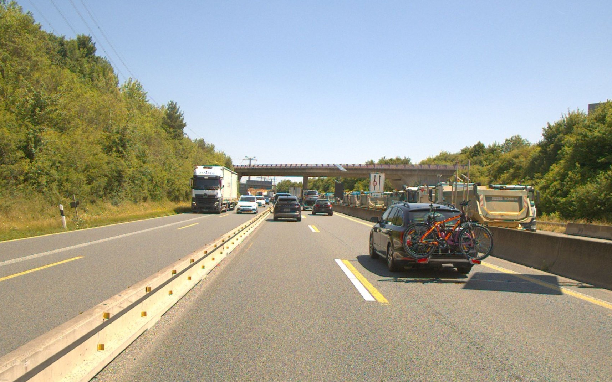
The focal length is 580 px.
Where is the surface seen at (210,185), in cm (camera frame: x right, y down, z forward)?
(-865, -51, 5226)

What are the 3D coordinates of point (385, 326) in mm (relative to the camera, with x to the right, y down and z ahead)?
(958, 1557, 6915)

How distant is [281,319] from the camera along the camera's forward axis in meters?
7.23

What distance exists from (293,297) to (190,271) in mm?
1885

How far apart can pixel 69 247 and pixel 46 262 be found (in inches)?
137

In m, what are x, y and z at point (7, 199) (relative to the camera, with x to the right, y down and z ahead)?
(-13.67, 0.39, 26.34)

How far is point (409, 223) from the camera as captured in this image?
1142 cm

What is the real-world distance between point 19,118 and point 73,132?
12582 mm

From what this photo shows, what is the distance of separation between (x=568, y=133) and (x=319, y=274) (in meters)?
74.5

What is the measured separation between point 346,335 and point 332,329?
0.37 m

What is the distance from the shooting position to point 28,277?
412 inches

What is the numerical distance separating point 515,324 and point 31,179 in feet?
88.6

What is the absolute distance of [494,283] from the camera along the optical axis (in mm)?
10587

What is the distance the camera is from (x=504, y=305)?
27.4 feet

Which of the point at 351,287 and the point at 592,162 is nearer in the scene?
the point at 351,287

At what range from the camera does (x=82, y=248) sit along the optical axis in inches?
630

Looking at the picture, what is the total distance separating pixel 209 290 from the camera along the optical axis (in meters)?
9.32

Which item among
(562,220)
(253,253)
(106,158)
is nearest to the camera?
(253,253)

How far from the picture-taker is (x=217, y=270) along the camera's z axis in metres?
11.9

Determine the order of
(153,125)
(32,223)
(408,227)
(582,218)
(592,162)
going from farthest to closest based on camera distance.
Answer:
(153,125), (592,162), (582,218), (32,223), (408,227)

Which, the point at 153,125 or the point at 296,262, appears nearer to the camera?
the point at 296,262

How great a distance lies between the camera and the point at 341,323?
23.2 ft

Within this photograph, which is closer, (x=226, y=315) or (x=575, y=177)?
(x=226, y=315)
